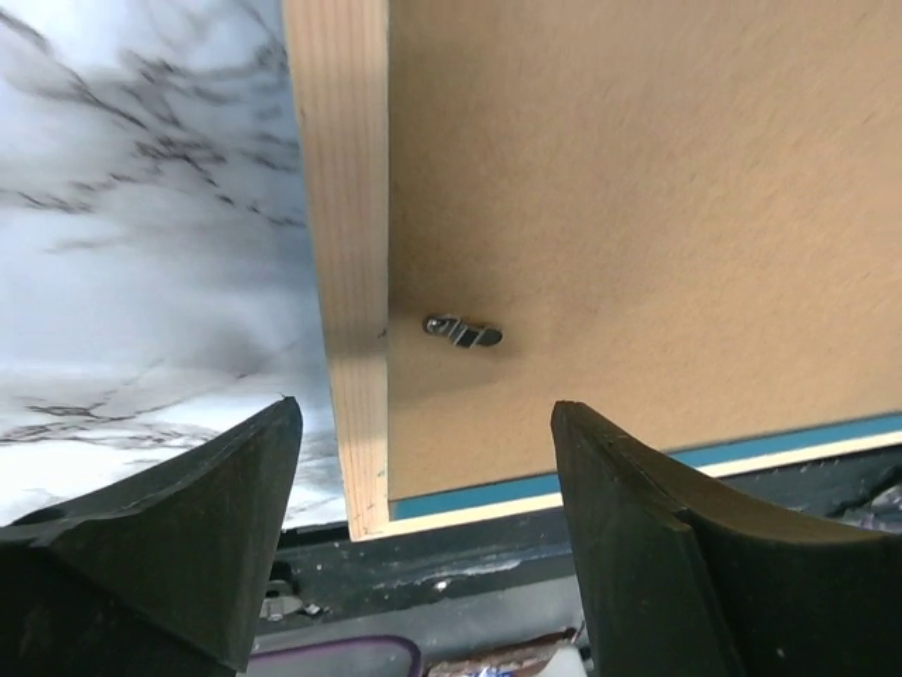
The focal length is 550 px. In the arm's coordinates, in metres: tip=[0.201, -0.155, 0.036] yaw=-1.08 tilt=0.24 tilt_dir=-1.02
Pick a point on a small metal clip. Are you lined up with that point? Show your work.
Small metal clip: pixel (465, 334)
Going straight down, the gripper lands at: (415, 355)
Offset right in the image ≈ 0.015 m
Offset up in the image ≈ 0.007 m
Image right, in the arm's axes = (cos(yaw), sin(yaw)) = (cos(-1.08), sin(-1.08)) = (0.471, -0.882)
Image up, in the arm's axes = (-sin(yaw), cos(yaw)) = (0.882, 0.471)
Move = offset right * image right + offset up * image up = 0.015 * (0.471, -0.882) + 0.007 * (0.882, 0.471) = (0.013, -0.010) m
New position = tip + move = (0.201, -0.155) + (0.013, -0.010) = (0.214, -0.165) m
Distance to move = sqrt(0.013^2 + (-0.010)^2) = 0.016 m
Lined up (within 0.02 m)? 0.016 < 0.02, so yes
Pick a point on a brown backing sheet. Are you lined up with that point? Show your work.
Brown backing sheet: pixel (650, 186)
Going straight down, the gripper lands at: (415, 355)
Offset right in the image ≈ 0.061 m
Offset up in the image ≈ 0.049 m
Image right, in the arm's axes = (cos(yaw), sin(yaw)) = (cos(-1.08), sin(-1.08)) = (0.471, -0.882)
Image up, in the arm's axes = (-sin(yaw), cos(yaw)) = (0.882, 0.471)
Move = offset right * image right + offset up * image up = 0.061 * (0.471, -0.882) + 0.049 * (0.882, 0.471) = (0.072, -0.031) m
New position = tip + move = (0.201, -0.155) + (0.072, -0.031) = (0.273, -0.186) m
Distance to move = sqrt(0.072^2 + (-0.031)^2) = 0.078 m
Lined up (within 0.02 m)? 0.078 >= 0.02, so no
